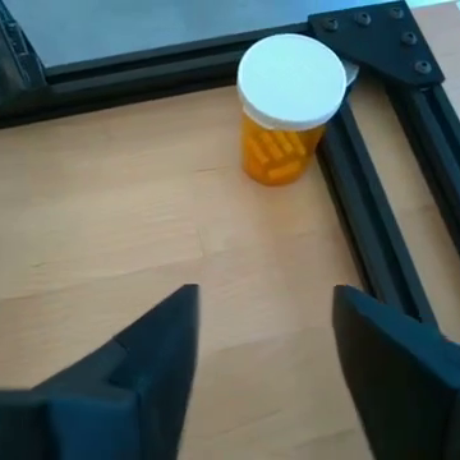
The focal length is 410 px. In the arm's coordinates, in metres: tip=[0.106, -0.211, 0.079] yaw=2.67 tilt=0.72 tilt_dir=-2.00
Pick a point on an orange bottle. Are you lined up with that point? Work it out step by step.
Orange bottle: pixel (285, 110)
Where the gripper would land if it went straight down: (258, 336)
Gap right in the image ≈ 0.011 m
Gap up in the image ≈ 0.081 m
Image right, in the arm's axes = (cos(yaw), sin(yaw)) = (cos(2.67), sin(2.67)) = (-0.891, 0.454)
Image up, in the arm's axes = (-sin(yaw), cos(yaw)) = (-0.454, -0.891)
Move = gap right × image right + gap up × image up = 0.011 × (-0.891, 0.454) + 0.081 × (-0.454, -0.891) = (-0.047, -0.067) m
Goal = tip + move = (0.106, -0.211) + (-0.047, -0.067) = (0.059, -0.278) m
Length of the move = √((-0.047)² + (-0.067)²) = 0.082 m
Lined up (within 0.02 m)? 0.082 ≥ 0.02, so no
